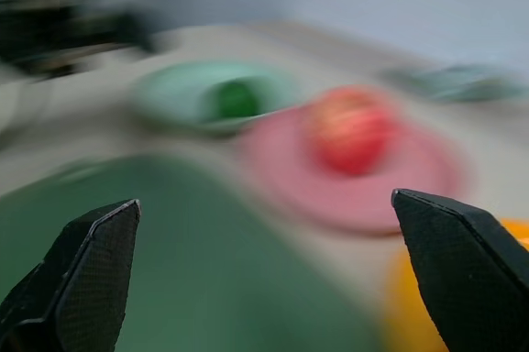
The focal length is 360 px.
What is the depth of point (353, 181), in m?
0.324
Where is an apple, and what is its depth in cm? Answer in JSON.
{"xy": [352, 120], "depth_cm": 31.3}
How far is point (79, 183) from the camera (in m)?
0.313
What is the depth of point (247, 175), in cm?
32.9
